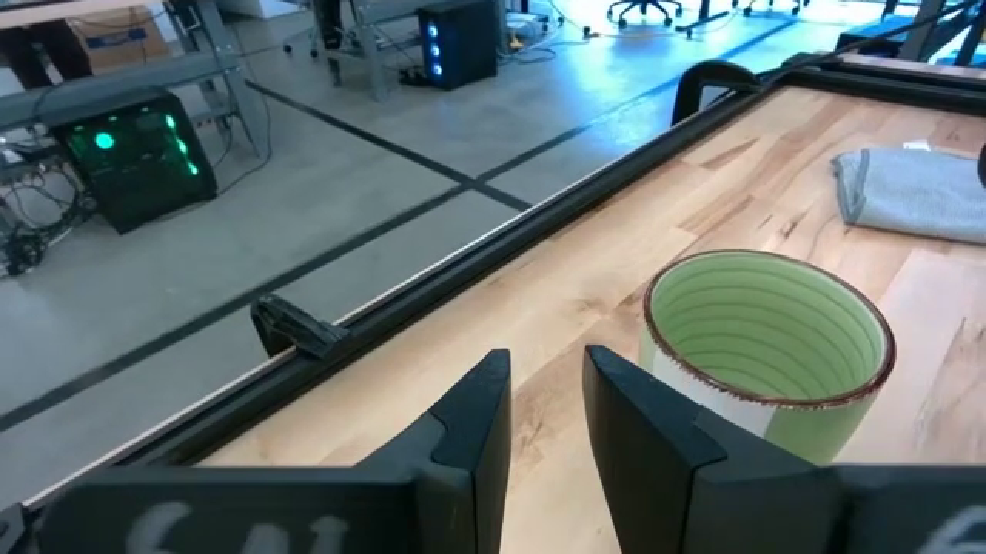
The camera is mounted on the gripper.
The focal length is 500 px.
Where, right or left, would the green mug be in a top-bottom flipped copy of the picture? right
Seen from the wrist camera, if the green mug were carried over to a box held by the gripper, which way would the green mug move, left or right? left
